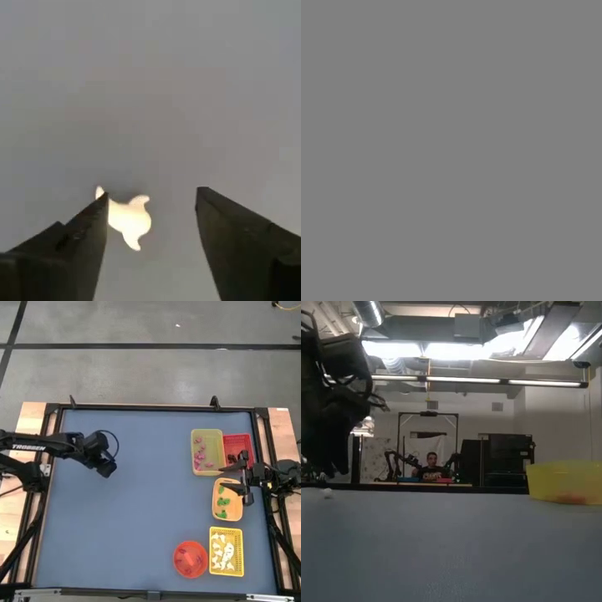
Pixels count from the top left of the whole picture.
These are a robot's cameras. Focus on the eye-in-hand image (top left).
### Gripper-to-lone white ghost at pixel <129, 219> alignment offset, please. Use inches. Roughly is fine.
Jog 0 inches to the left and 1 inch down.

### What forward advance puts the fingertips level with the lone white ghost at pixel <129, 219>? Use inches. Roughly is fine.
Approximately 1 inch.

